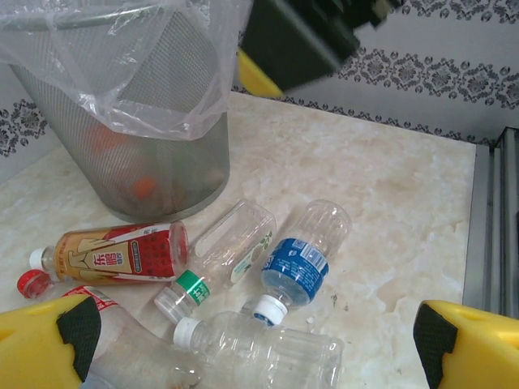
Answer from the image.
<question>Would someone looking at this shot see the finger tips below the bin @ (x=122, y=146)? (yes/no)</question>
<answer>yes</answer>
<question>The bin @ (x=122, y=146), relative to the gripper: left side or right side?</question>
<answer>left</answer>
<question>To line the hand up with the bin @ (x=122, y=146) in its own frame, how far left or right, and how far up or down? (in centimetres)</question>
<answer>left by 14.8 cm / down by 3.1 cm</answer>
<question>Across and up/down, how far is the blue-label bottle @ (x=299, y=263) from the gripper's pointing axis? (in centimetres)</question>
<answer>right by 4.5 cm / down by 13.5 cm</answer>
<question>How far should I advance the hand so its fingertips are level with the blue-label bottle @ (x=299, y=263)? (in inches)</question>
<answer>7.8 in</answer>
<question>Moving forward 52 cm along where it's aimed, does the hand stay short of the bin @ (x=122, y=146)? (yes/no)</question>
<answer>no</answer>
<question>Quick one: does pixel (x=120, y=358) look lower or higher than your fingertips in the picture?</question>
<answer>lower</answer>
